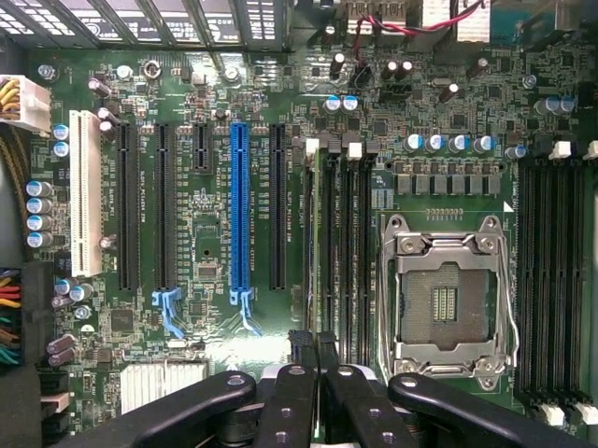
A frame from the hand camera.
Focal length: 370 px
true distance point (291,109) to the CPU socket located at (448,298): 13.9 cm
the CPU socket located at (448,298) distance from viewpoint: 20.9 cm
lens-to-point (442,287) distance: 20.9 cm
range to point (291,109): 20.6 cm
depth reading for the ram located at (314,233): 20.1 cm
